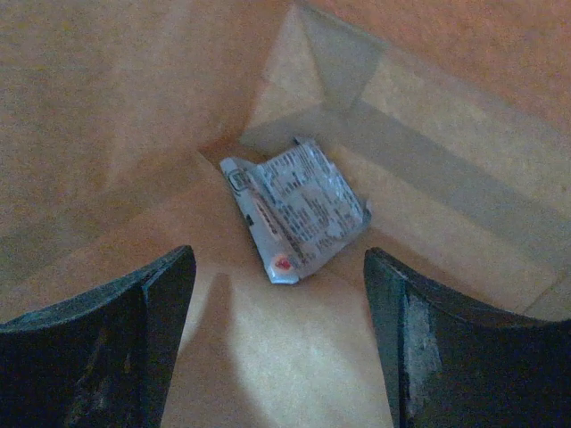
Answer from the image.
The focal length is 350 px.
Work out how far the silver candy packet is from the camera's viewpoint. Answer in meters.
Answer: 0.224 metres.
